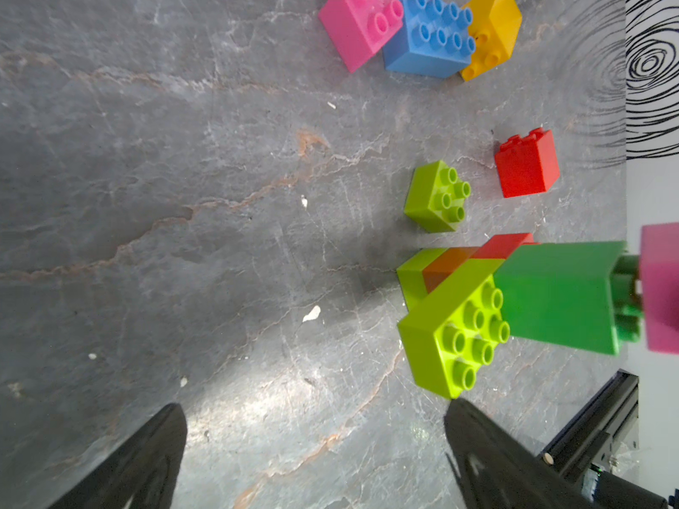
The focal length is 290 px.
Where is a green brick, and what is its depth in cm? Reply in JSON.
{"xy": [438, 193], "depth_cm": 17.3}
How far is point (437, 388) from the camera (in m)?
0.119
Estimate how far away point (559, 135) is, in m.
0.326
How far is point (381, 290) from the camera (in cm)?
17.5
